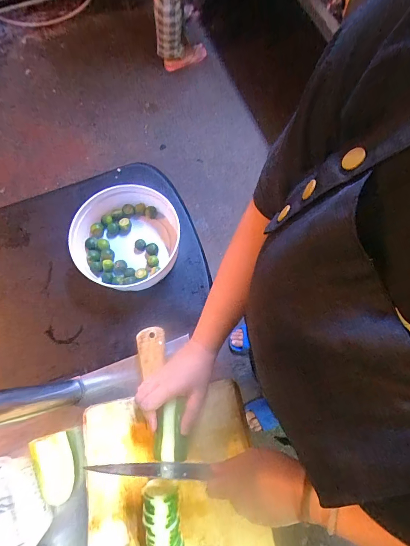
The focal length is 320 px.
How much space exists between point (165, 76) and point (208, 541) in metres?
2.25

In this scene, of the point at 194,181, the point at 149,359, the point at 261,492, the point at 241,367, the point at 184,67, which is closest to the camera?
the point at 261,492

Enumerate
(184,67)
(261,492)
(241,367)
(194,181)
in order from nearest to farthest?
(261,492) → (241,367) → (194,181) → (184,67)

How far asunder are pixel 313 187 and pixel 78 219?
53.6cm

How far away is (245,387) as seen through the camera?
4.266 feet

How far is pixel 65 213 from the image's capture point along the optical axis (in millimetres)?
712

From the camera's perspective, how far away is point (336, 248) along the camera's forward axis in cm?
20.8

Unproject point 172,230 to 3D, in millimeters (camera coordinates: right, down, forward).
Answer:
(-69, -91, 677)

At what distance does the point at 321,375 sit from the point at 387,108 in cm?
18.1

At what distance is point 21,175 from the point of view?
1.53 m

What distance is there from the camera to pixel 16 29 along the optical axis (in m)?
1.72

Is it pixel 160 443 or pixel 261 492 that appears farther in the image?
pixel 160 443

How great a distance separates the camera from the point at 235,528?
0.45m

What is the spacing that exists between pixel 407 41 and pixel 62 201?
2.270 feet

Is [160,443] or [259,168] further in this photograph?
[259,168]

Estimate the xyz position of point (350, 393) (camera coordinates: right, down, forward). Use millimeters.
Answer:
(100, 83, 221)

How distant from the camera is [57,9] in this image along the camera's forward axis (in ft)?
5.85

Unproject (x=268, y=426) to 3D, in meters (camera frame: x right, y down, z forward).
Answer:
(0.236, 0.574, 1.197)

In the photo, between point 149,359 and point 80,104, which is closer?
point 149,359

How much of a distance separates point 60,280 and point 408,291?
62.4 centimetres

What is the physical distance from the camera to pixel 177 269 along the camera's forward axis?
66.5cm

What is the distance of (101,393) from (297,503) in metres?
0.33

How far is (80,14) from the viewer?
181.1 cm
